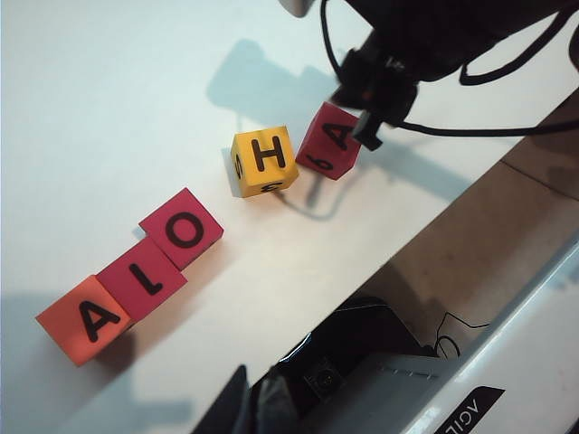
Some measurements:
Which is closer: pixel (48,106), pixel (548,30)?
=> pixel (548,30)
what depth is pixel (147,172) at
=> 15.9 in
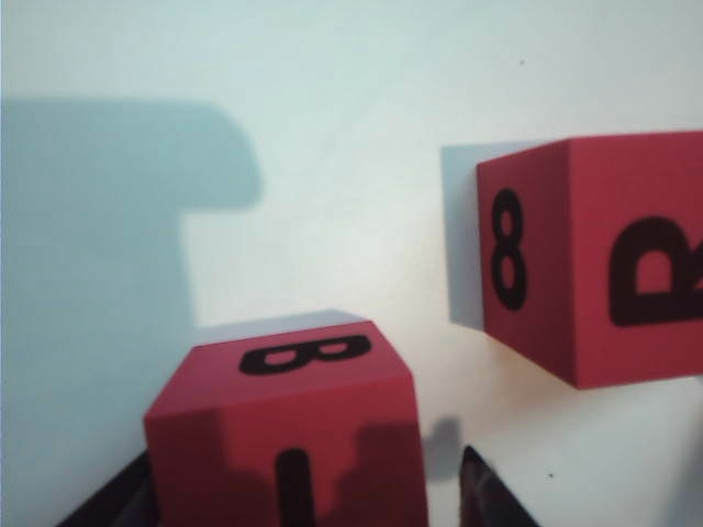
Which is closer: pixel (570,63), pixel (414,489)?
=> pixel (414,489)
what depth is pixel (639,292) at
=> 4.0 in
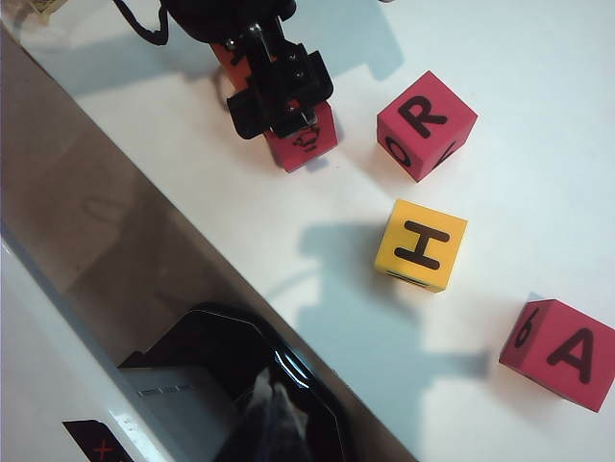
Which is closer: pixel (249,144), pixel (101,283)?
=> pixel (249,144)
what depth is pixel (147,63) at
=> 16.4 in
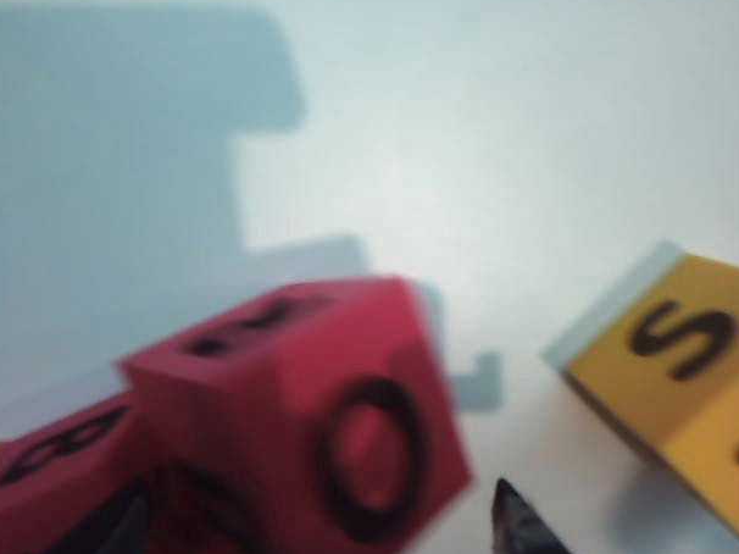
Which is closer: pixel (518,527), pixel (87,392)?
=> pixel (518,527)
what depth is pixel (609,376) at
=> 5.9 in
